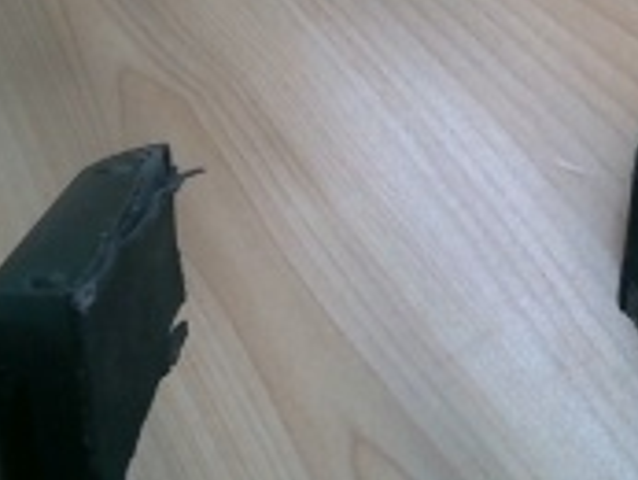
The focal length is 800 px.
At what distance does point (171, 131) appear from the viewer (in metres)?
0.224

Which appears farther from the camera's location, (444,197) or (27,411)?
(444,197)

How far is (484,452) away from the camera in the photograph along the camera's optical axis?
0.173m

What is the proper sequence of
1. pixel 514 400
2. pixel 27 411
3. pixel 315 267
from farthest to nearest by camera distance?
pixel 315 267
pixel 514 400
pixel 27 411

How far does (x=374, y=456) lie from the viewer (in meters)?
0.177

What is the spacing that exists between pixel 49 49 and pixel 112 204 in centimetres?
18.2

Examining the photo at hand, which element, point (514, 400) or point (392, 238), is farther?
point (392, 238)

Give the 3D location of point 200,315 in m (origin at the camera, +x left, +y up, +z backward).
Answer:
(0.028, -0.018, -0.198)

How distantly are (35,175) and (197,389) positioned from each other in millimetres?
81

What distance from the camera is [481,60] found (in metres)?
0.217

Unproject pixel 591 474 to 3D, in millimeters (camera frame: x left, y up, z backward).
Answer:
(-56, -47, -167)

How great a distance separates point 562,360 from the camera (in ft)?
0.585

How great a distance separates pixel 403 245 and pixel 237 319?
0.144 ft

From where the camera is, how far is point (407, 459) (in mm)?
175

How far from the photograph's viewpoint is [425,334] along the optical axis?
0.187 metres

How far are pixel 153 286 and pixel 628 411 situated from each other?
123mm

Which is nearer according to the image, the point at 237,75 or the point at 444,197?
the point at 444,197

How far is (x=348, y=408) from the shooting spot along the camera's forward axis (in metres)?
0.182

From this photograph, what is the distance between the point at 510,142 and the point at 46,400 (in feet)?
0.513

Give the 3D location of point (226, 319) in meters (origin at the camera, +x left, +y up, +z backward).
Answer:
(0.022, -0.019, -0.197)

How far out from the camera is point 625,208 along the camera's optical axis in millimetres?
191

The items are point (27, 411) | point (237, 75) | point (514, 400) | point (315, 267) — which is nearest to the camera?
point (27, 411)
